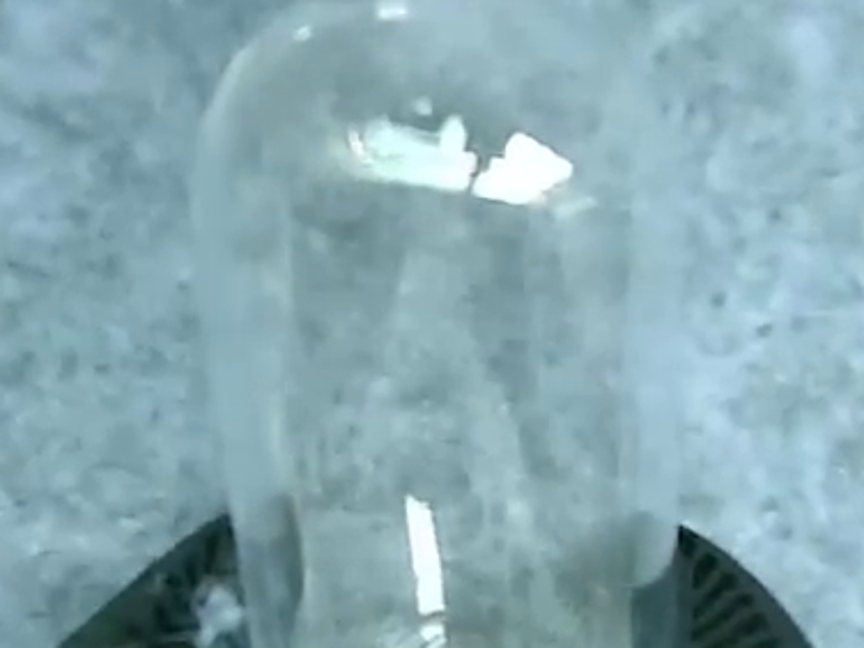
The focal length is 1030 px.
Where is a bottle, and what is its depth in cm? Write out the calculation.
Position in the image: (433, 201)
Edge pixels: (207, 344), (676, 344)
Size in pixels = 676 - 207 = 469 px
True size ≈ 5.1 cm
Depth = focal length × true size / size in pixels = 1030 × 5.1 / 469 = 11.2 cm
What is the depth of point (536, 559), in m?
0.118
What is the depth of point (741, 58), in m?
0.105
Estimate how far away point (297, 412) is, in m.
0.112
